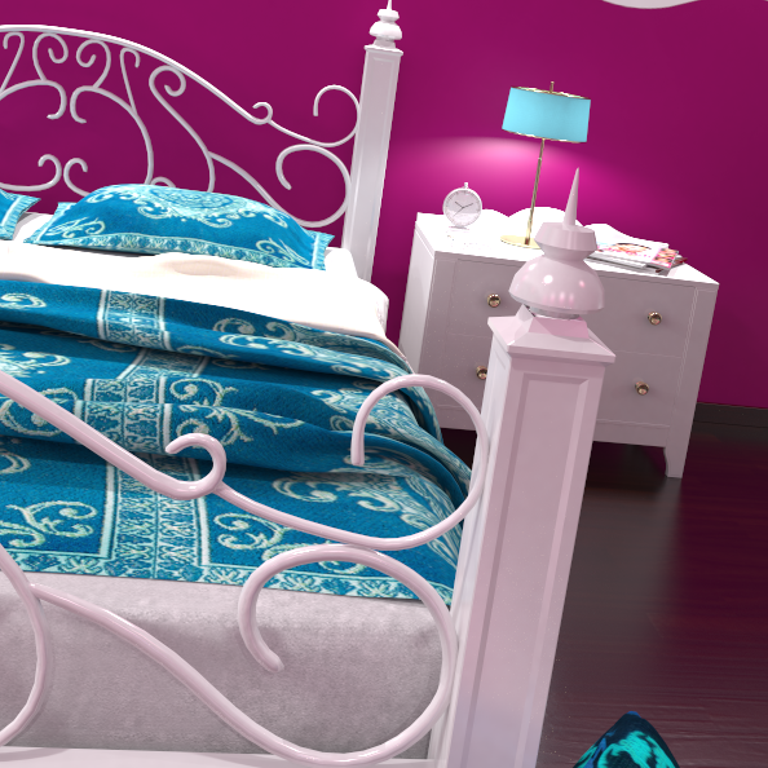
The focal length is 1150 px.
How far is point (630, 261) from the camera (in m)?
3.08
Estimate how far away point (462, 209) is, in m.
3.07
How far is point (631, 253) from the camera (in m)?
3.08
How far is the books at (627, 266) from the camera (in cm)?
309.0
